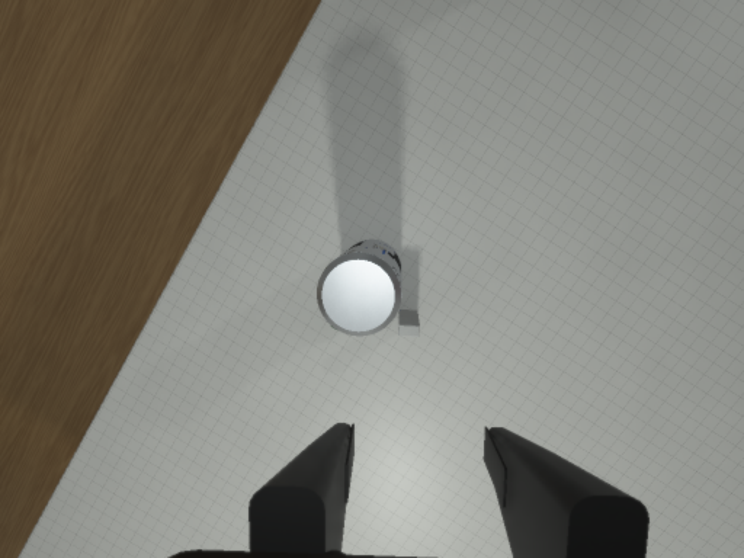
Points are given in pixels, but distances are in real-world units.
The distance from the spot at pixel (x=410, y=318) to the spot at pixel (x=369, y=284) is 112 mm.
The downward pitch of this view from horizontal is 81°.
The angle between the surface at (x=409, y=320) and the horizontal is 88°.
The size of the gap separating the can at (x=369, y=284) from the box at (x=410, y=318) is 18 mm.
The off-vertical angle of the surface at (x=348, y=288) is 90°.
